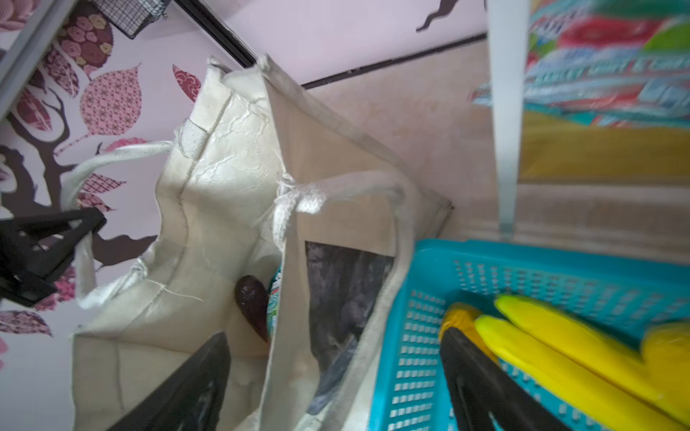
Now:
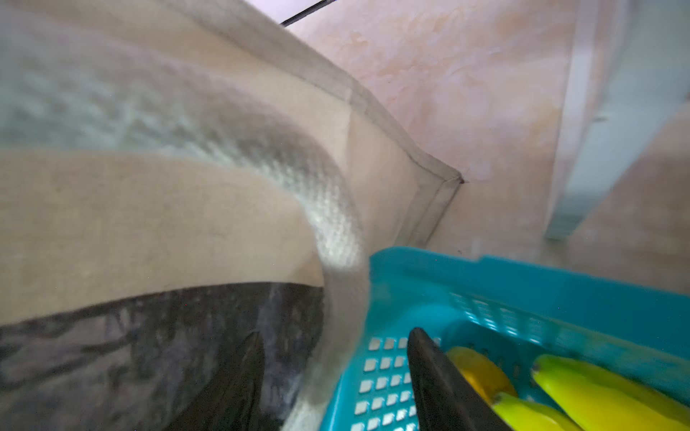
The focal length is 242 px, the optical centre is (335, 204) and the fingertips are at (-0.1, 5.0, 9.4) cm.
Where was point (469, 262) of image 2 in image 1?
[463, 242]
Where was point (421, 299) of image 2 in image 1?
[435, 269]
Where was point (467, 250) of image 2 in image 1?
[459, 239]
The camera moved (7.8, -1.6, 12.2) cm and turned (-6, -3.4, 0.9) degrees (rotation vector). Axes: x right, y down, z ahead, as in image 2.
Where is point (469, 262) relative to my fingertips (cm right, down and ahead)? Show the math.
Same point in image 1: (463, 242)
Lens distortion: small
Without the rotation = (463, 242) rotated by (6, 3.4, -0.9) degrees = (481, 215)
Shift in y = 215 - 262 = -47 px
Pixels from centre = 215 - 204 = 11 px
Depth = (focal length · move down - pixels from centre · move ahead) / shift = (242 · (-1.6) - 11 · 12.2) / (-47) = (-387.2 - 134.2) / (-47) = -521.4 / (-47) = 11.1 cm
Right of the camera ≈ 6.2 cm
Down from the camera ≈ 2.5 cm
From the fingertips = (right, down, depth) - fingertips = (6.2, 2.5, 11.1) - (-0.1, 5.0, 9.4) = (6.3, -2.5, 1.7) cm
Would the fingertips close on that exact spot? no
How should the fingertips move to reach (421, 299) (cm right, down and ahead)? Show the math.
Same point in image 1: (435, 269)
Lens distortion: small
Without the rotation = (435, 269) rotated by (6, 3.4, -0.9) degrees = (451, 242)
Shift in y = 242 - 299 = -57 px
Pixels from centre = 242 - 204 = 38 px
Depth = (focal length · move down - pixels from centre · move ahead) / shift = (242 · (-1.6) - 38 · 12.2) / (-57) = (-387.2 - 463.6) / (-57) = -850.8 / (-57) = 14.9 cm
Right of the camera ≈ 5.3 cm
Down from the camera ≈ 5.5 cm
From the fingertips = (right, down, depth) - fingertips = (5.3, 5.5, 14.9) - (-0.1, 5.0, 9.4) = (5.4, 0.5, 5.5) cm
Would the fingertips close on that exact spot? no
